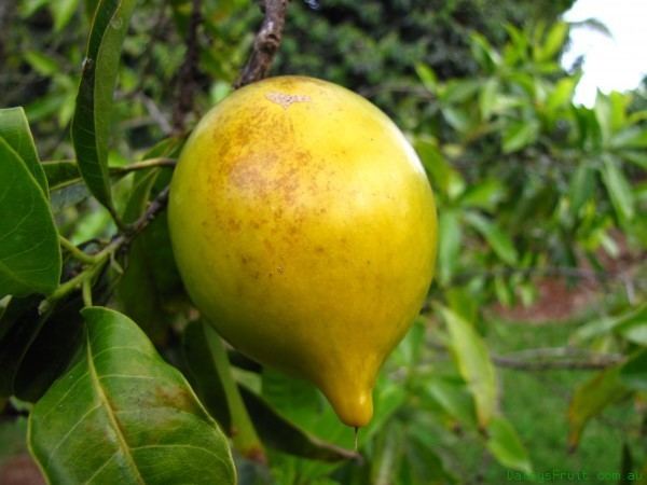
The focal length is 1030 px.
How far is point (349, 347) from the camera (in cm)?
30.1
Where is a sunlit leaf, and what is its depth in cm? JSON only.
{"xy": [507, 445], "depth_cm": 62.5}
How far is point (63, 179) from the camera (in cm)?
35.3
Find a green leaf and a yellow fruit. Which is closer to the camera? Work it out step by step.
Green leaf: at (472, 364), depth ≈ 58.9 cm
Yellow fruit: at (305, 232), depth ≈ 29.5 cm
Compare the depths: 29.5 < 58.9
Closer to the camera: yellow fruit
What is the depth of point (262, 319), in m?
0.299
